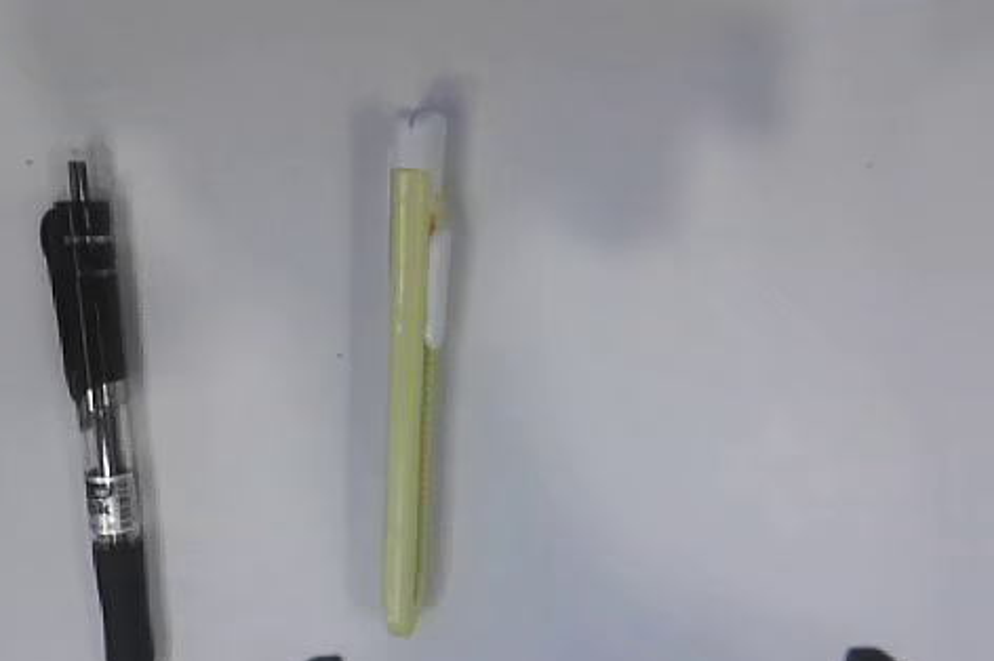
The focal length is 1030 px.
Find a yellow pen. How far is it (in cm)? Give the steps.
Pixel: (418, 230)
Edges: (413, 628), (421, 110)
Size in pixels = sqrt((421 - 413)^2 + (628 - 110)^2) = 518 px
Real size ≈ 12.6 cm
Depth = focal length * real size / size in pixels = 1030 * 12.6 / 518 = 25.1 cm
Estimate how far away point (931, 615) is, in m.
0.264
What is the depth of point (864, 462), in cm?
25.3
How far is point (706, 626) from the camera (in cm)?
27.0
